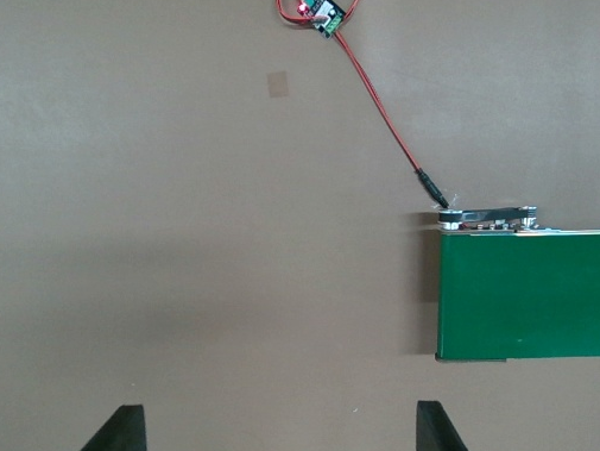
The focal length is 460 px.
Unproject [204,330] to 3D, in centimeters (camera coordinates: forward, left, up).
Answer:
(60.7, 12.5, -13.8)

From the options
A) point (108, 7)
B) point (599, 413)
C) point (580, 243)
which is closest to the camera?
point (580, 243)

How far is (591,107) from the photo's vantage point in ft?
1.81

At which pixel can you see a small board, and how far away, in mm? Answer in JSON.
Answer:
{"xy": [321, 11], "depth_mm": 540}

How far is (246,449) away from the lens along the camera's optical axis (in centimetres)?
62.9

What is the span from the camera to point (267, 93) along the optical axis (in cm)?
56.3

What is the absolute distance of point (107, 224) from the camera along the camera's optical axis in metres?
0.59

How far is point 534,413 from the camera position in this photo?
0.61 metres

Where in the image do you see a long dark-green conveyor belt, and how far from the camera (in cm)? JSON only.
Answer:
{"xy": [564, 294], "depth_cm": 51.5}

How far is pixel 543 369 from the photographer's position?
601 millimetres

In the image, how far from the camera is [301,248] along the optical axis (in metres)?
0.59

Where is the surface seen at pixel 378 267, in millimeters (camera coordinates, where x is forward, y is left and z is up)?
(589, -101, -54)

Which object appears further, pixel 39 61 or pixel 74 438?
pixel 74 438

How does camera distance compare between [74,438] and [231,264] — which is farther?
[74,438]

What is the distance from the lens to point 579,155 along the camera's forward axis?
561 mm

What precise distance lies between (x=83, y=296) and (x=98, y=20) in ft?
1.12

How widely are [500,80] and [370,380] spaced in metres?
0.41

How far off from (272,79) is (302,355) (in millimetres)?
353

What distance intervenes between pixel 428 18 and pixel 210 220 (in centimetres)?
35.8
